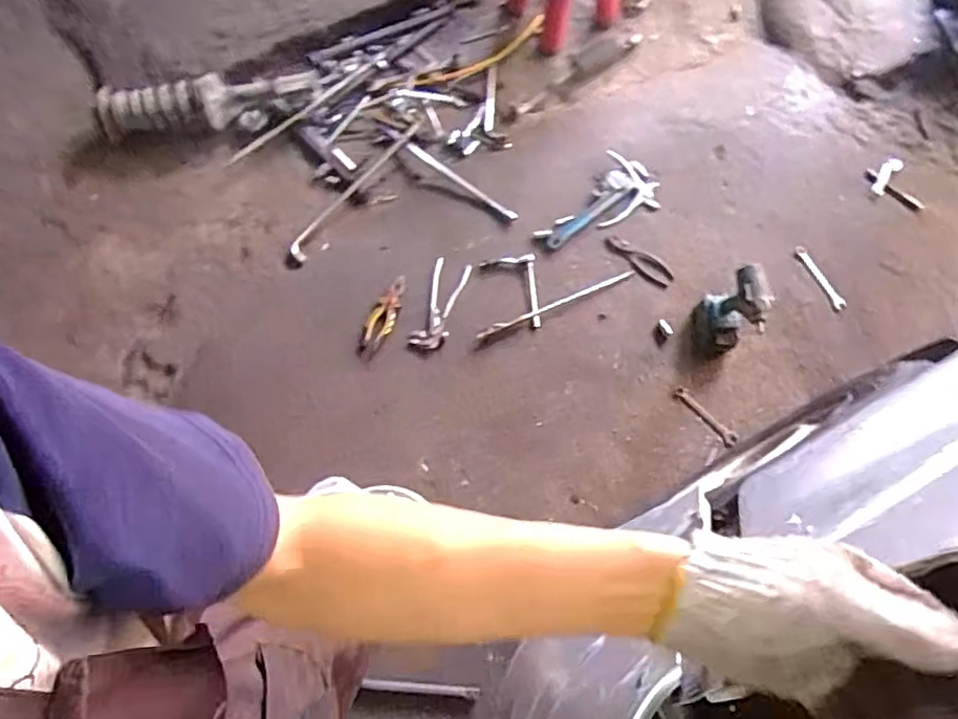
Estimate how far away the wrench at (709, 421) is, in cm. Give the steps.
Edges: (676, 388), (735, 445)
Actual size parallel to the image plane ≈ 19.5 cm
Apparent size = √((735 - 676)² + (445 - 388)²) = 82 px
Focal length ≈ 650 px
Depth = focal length × actual size / apparent size = 650 × 19.5 / 82 = 154.6 cm
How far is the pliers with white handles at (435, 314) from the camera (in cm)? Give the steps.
Edges: (443, 257), (409, 349)
Actual size parallel to the image plane ≈ 24.1 cm
Apparent size = √((443 - 409)² + (349 - 257)²) = 98 px
Depth = focal length × actual size / apparent size = 650 × 24.1 / 98 = 159.8 cm
